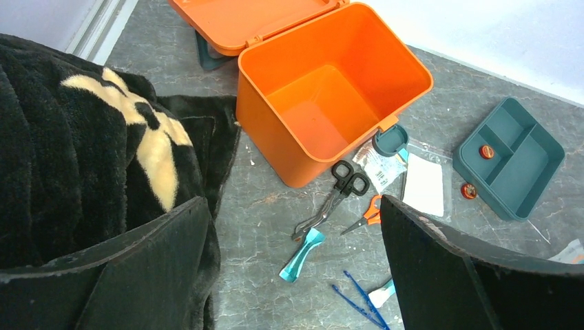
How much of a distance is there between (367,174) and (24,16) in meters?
0.492

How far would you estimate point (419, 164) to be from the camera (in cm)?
48.6

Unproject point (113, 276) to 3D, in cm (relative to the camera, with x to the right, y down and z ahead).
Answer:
(-4.5, 2.7, 7.2)

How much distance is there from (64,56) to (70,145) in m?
0.164

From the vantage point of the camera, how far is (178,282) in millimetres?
111

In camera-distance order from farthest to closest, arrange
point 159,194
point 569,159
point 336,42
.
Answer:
point 569,159 > point 336,42 > point 159,194

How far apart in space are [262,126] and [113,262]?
299 mm

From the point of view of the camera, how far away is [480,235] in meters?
0.473

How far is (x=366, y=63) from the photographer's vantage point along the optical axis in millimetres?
455

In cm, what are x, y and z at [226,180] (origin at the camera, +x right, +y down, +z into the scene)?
(-9.4, 2.0, 39.9)

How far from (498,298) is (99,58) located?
512 mm

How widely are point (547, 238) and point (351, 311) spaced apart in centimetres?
38.7

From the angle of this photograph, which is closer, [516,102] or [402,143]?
[402,143]

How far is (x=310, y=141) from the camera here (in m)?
0.451

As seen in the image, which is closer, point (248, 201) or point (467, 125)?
point (248, 201)

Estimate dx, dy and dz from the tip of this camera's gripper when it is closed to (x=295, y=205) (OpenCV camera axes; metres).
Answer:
(0.000, 0.037, 0.262)

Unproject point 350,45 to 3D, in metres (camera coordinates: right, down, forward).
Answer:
(0.084, -0.186, 0.459)

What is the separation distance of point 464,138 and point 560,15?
261 mm

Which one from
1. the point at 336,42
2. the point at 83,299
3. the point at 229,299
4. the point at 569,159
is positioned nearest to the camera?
the point at 83,299

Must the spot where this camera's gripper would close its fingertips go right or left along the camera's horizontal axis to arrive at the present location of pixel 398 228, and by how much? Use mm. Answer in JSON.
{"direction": "right", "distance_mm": 43}

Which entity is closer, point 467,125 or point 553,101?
point 467,125

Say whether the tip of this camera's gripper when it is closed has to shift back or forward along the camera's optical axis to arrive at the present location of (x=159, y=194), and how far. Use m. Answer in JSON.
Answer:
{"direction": "forward", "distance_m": 0.072}

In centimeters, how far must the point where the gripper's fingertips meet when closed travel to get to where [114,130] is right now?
13.0

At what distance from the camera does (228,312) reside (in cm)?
34.7

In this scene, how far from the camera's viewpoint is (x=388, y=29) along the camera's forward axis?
39.7 centimetres

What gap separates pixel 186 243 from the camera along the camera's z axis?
0.389 feet

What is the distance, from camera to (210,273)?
25.5 centimetres
